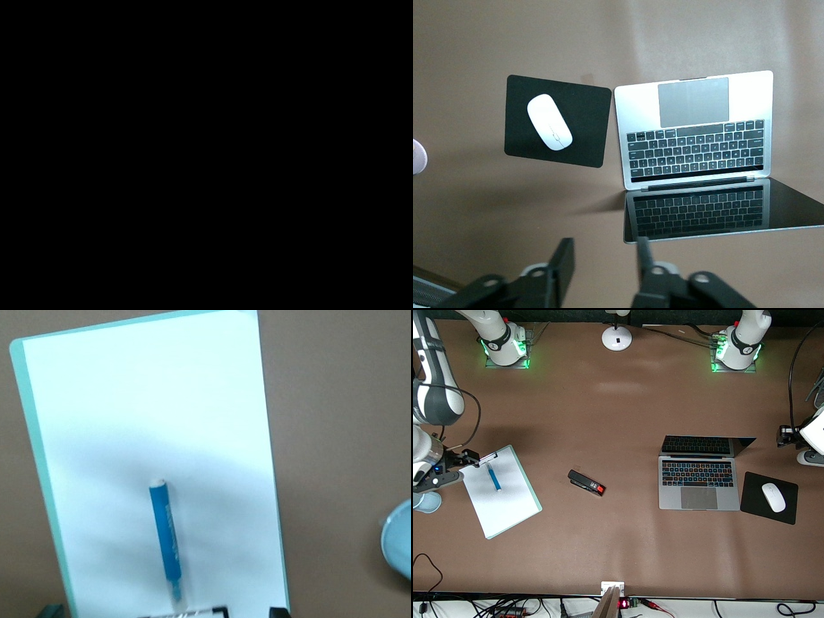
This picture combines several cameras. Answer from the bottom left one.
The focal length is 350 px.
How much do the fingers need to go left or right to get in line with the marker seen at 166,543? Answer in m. left: 0.013 meters
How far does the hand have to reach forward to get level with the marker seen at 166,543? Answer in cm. 16.6 centimeters
